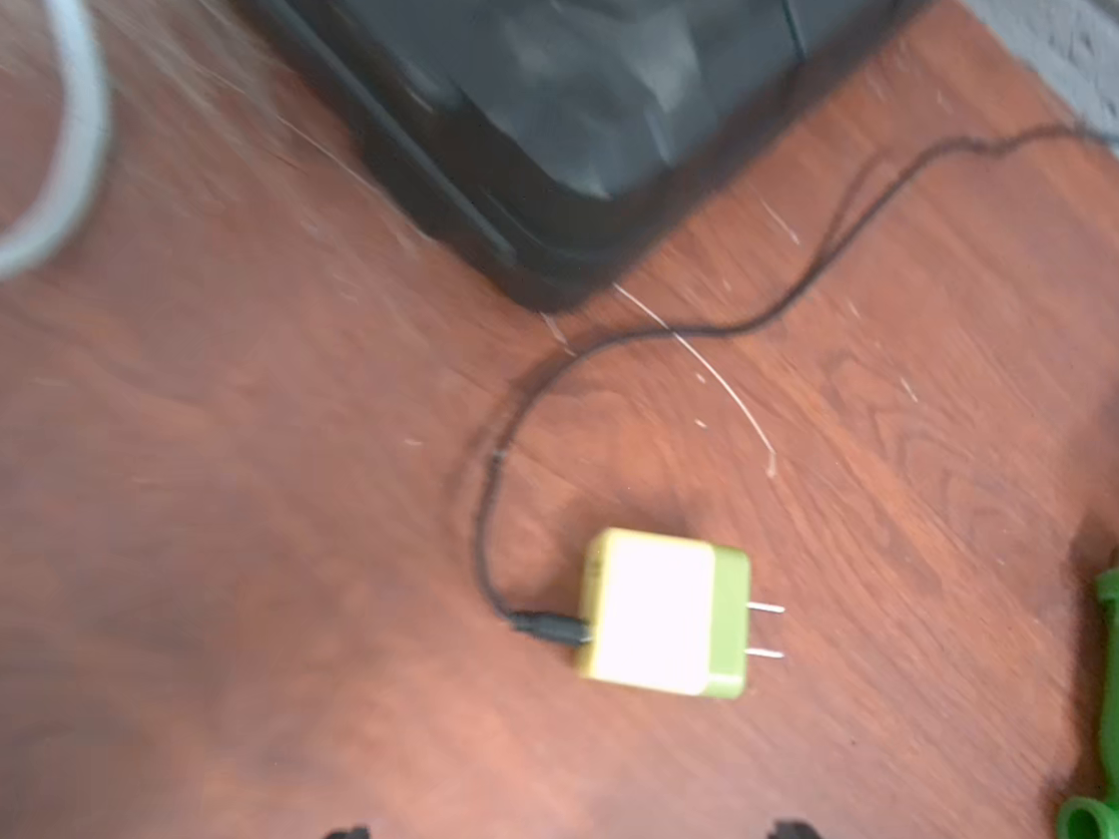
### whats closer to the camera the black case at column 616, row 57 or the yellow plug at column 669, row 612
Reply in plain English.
Measured from the camera, the closer of the black case at column 616, row 57 and the yellow plug at column 669, row 612 is the black case.

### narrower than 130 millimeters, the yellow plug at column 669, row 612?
yes

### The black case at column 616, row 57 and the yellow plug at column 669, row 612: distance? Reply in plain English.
Measured in 3D, the distance from the black case at column 616, row 57 to the yellow plug at column 669, row 612 is 14.2 centimeters.

